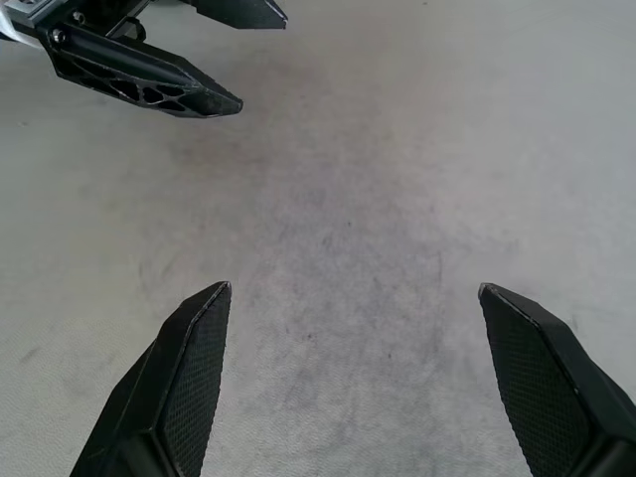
Q1. The spot at pixel <110, 423> further away than the spot at pixel <253, 238>? Format: JSON
A1. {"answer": false}

Q2. Okay, how far behind the spot at pixel <44, 338> does the spot at pixel <531, 165> sit (centimetres)? A rough figure will do. Format: JSON
A2. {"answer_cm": 6}

Q3. Is distance camera to the spot at pixel <157, 155> smaller than 40 centimetres? Format: JSON
A3. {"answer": true}

Q4. Report the point-to-point distance between the spot at pixel <390, 221> and the spot at pixel <44, 338>. Answer in centimetres. A rough figure will do. Format: JSON
A4. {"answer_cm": 16}

